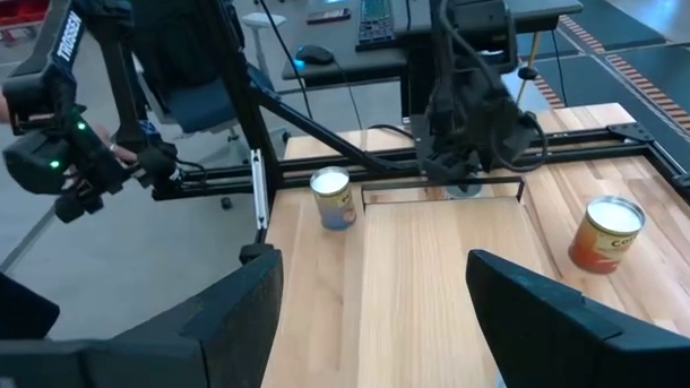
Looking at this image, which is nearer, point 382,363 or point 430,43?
point 382,363

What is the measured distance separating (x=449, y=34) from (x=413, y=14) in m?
0.665

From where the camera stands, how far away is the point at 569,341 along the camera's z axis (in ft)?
0.215

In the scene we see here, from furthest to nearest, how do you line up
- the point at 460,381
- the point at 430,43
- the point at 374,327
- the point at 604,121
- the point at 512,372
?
1. the point at 430,43
2. the point at 604,121
3. the point at 374,327
4. the point at 460,381
5. the point at 512,372

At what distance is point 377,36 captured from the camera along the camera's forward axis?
1.073 metres

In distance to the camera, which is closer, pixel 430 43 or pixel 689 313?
pixel 689 313

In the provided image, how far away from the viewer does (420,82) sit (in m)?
1.058

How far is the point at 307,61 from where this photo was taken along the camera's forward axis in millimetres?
1076

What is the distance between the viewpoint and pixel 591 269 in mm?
537

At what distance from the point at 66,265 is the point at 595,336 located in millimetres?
2360

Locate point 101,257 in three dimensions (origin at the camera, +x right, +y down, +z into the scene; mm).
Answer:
(-1257, 327, 1880)

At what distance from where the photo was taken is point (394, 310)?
0.385 m

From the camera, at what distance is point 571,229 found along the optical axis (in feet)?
1.976

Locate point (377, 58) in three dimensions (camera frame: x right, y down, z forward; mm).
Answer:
(91, -382, 1040)

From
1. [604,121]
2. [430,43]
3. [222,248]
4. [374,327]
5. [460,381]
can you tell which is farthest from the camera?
[222,248]

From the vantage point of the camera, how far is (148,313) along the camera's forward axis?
1.574 metres

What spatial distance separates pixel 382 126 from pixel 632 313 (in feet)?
1.976

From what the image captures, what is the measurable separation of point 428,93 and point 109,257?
1767mm

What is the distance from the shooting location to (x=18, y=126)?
1.572 feet

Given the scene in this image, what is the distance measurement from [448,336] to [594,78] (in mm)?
2743

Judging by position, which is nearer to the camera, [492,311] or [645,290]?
[492,311]

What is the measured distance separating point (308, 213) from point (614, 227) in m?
0.492

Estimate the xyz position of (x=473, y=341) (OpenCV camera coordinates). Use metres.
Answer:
(0.124, 0.142, 0.349)
